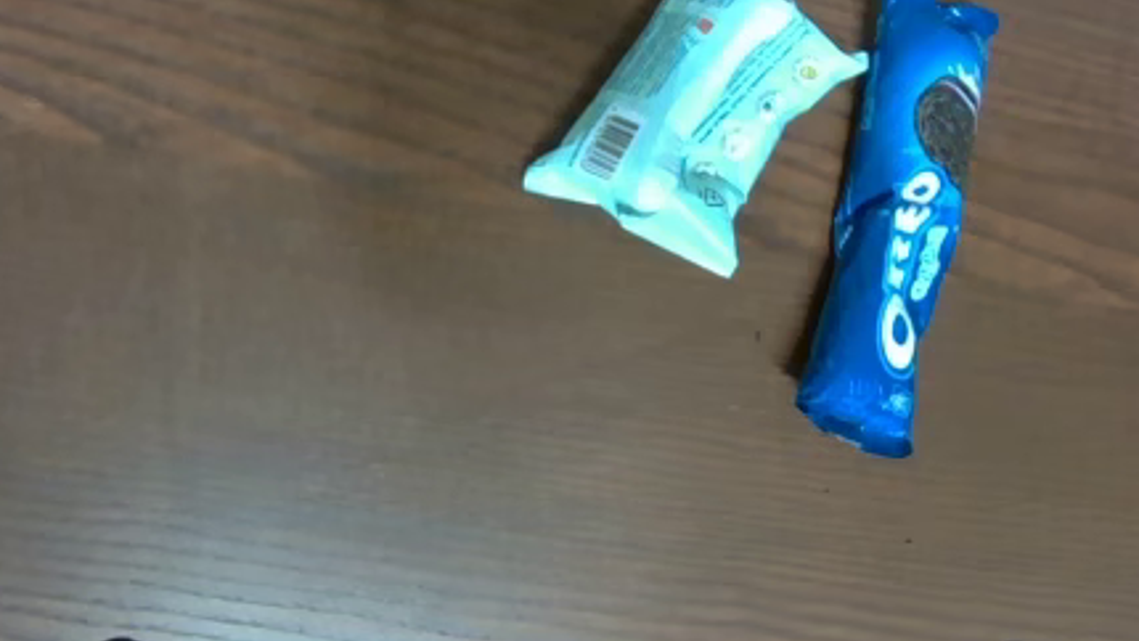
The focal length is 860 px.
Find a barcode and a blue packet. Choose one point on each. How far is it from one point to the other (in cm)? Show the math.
Barcode: at (610, 144), depth ≈ 31.0 cm
Blue packet: at (899, 213), depth ≈ 33.4 cm
Difference across the image ≈ 11.6 cm
Depth difference = 33.4 − 31.0 = 2.4 cm
Straight-line distance = √(difference across the image² + depth difference²) = √(11.6² + 2.4²) = 11.8 cm
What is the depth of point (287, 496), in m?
0.32
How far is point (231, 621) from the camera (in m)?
0.31
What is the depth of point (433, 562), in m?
0.33
